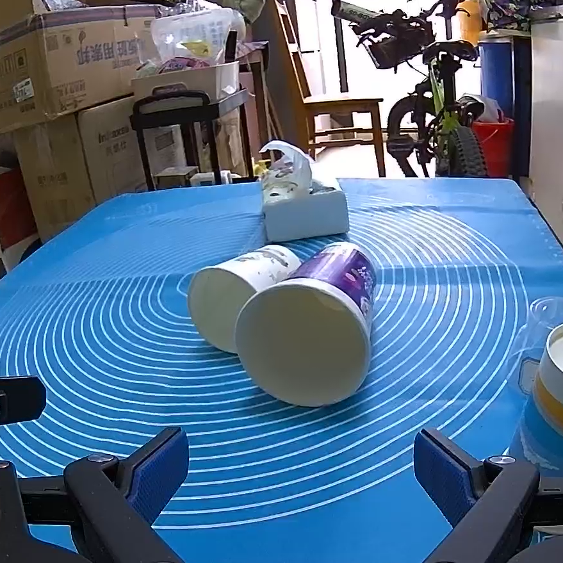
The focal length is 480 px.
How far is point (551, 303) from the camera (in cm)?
28.0
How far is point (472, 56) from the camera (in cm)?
88.3
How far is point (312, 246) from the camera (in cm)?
50.2
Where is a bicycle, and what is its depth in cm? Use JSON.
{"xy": [396, 36], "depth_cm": 136.0}
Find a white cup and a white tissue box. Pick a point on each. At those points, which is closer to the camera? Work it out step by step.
White cup: pixel (218, 291), depth ≈ 32.7 cm
White tissue box: pixel (321, 212), depth ≈ 50.2 cm
Comparison: 32.7 < 50.2
Answer: white cup
